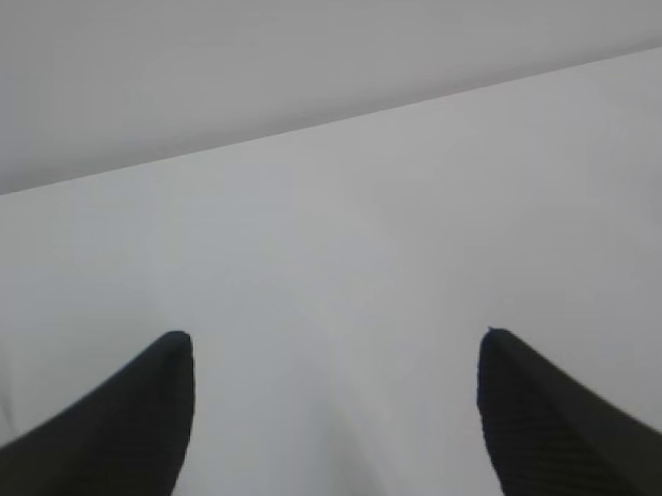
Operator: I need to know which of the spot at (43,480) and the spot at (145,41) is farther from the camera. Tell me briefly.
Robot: The spot at (145,41), by depth.
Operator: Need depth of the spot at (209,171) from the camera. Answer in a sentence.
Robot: I'd estimate 35.6 cm.
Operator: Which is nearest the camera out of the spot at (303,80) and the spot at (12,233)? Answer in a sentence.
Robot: The spot at (12,233) is in front.
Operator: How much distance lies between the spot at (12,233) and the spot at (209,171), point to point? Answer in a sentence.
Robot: The distance is about 12.2 cm.
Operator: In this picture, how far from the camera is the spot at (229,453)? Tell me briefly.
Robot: About 19.9 cm from the camera.
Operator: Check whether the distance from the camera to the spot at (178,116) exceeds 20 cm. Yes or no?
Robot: yes
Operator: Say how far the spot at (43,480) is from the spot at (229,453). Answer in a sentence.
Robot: They're about 14.2 cm apart.
